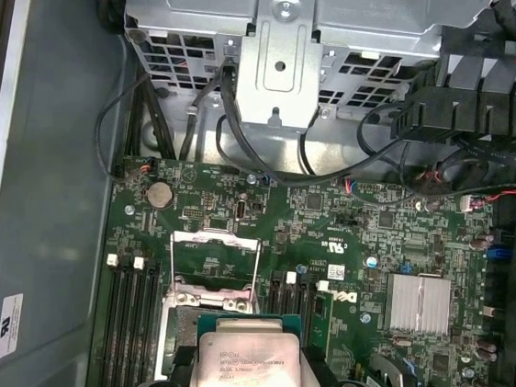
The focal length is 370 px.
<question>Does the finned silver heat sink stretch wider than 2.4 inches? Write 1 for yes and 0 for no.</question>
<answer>0</answer>
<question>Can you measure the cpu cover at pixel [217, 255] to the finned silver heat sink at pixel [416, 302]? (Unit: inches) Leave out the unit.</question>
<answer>6.1</answer>
